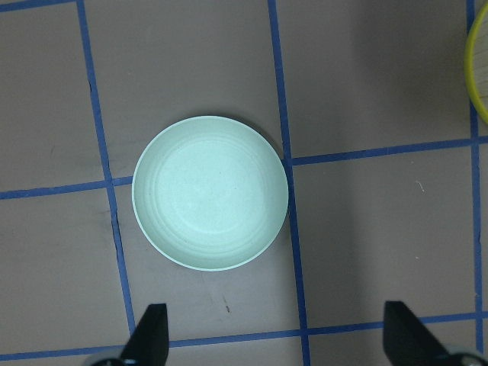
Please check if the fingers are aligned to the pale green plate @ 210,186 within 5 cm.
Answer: no
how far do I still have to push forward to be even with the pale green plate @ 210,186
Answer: 0.318 m more.
